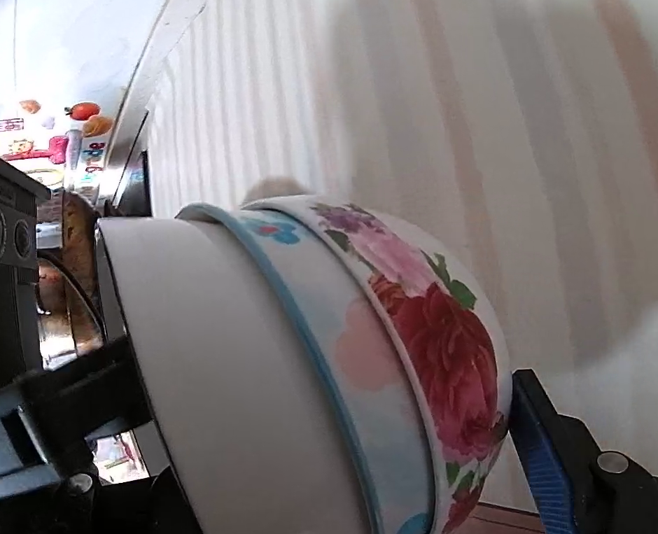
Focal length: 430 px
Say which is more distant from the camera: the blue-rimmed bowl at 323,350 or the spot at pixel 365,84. The spot at pixel 365,84.
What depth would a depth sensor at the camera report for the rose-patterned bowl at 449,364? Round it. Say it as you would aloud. Three inches.
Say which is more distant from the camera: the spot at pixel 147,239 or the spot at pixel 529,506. The spot at pixel 529,506.
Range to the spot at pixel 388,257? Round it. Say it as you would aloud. Three inches.
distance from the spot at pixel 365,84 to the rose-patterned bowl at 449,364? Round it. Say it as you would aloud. Seven inches.
